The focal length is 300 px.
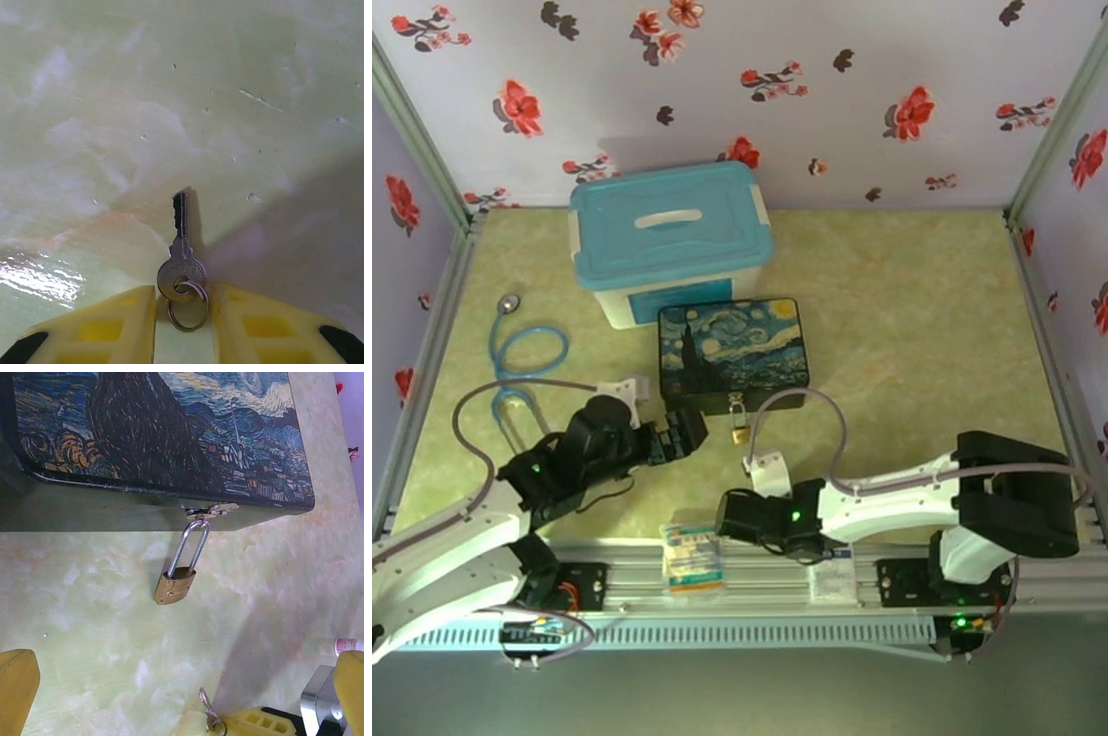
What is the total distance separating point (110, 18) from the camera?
10.2 cm

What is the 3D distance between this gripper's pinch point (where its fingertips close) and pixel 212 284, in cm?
1.1

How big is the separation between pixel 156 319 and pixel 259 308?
3.8 cm

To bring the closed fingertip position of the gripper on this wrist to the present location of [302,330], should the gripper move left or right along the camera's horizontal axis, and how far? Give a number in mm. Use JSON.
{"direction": "right", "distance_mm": 26}

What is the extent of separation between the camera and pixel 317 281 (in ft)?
0.314

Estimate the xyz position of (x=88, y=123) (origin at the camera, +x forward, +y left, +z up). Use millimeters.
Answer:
(100, 32, 20)

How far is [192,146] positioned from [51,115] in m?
0.050

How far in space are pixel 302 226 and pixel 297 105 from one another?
0.132 ft

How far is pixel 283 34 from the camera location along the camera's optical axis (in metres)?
0.101

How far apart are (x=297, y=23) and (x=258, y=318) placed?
3.73 inches

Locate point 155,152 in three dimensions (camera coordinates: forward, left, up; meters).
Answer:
(0.099, 0.009, 0.010)

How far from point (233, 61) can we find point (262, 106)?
18 mm

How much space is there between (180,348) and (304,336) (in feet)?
0.156

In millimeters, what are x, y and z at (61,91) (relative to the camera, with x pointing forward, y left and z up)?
(101, 41, 31)

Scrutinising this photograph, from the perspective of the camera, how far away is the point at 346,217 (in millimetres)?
97

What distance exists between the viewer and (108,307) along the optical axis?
0.075m

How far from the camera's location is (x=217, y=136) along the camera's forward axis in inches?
3.90

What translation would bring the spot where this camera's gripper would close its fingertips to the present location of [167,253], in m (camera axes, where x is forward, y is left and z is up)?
(0.004, 0.005, 0.013)

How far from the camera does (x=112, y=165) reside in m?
0.099

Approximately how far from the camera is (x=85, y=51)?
0.101m

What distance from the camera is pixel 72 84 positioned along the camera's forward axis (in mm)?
101
